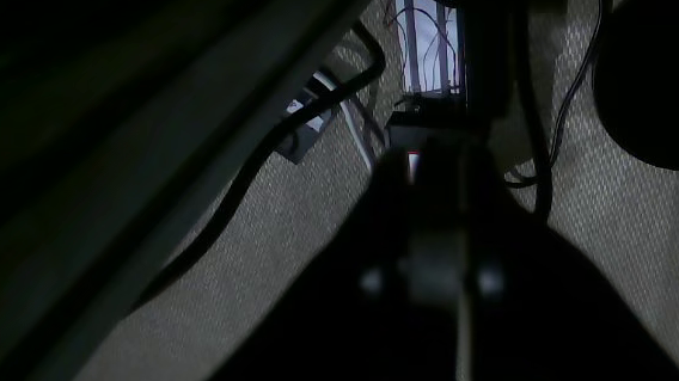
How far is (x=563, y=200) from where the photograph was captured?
739 millimetres

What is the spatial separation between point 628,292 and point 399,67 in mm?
402

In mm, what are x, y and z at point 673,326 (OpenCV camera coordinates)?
(437, 177, 791)

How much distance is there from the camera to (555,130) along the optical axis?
2.281ft

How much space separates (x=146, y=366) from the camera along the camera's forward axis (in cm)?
116.6

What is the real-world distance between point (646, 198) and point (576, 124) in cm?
12.4

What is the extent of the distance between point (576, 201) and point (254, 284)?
1.586 ft

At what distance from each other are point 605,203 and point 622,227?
0.04 meters

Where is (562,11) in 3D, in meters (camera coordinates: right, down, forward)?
(0.216, -0.173, 0.625)

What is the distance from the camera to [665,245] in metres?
0.73

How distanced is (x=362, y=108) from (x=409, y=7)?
0.524 feet

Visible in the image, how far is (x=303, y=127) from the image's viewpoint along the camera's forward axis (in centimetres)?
78.4

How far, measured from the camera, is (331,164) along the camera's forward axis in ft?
2.68

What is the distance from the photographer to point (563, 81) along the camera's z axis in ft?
2.17

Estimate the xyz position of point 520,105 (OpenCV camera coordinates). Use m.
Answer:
(0.193, -0.090, 0.686)

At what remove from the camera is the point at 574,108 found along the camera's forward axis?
2.213 feet

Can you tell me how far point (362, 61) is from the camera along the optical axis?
0.72 meters
